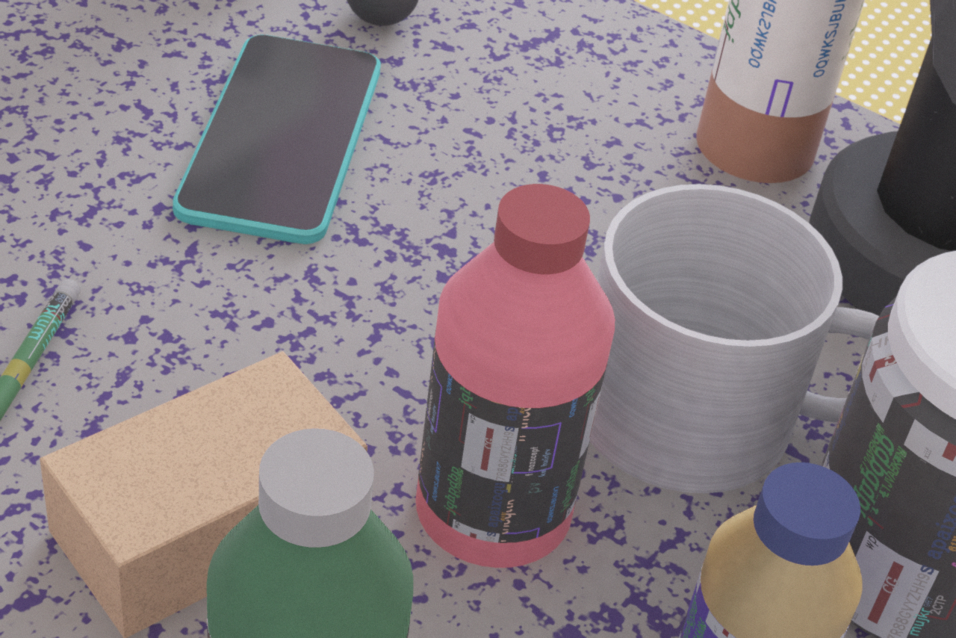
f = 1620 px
At what distance from the camera does the mug near 721,287 appear, in centimeters? Just the number.
Answer: 67.9
At what distance from the camera does the phone near 279,140 appear, in centimeters? Just the number.
Answer: 75.8
At what distance from the camera does the spot at 222,96 appear, in centimeters? Just the number.
Answer: 77.8
At what distance from the camera does the bottle near 782,562 appear, in centimeters? Just the number.
Answer: 49.3
At what distance from the camera does the spot at 154,48 appear, in centimeters? Just the number.
Answer: 81.4
At what distance from the camera does the spot at 841,88 appear, in centimeters? Just the number.
Answer: 218.9
